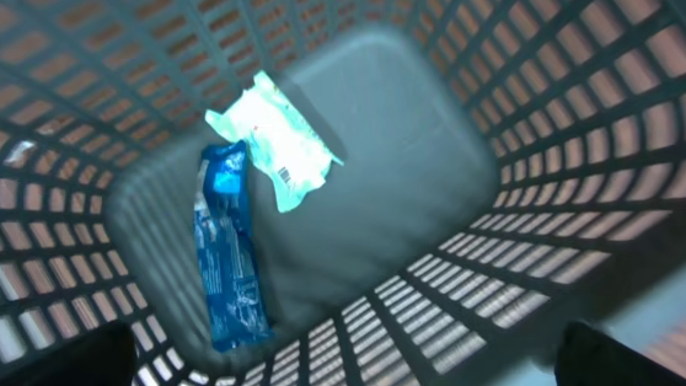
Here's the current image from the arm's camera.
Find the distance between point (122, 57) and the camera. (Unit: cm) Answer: Roughly 27.3 cm
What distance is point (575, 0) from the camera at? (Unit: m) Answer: Roughly 0.249 m
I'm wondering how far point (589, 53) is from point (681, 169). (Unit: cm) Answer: Roughly 9.3 cm
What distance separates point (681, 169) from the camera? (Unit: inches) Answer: Roughly 8.0 in
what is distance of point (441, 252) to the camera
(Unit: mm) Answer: Roughly 362 mm
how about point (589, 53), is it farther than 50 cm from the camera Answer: No
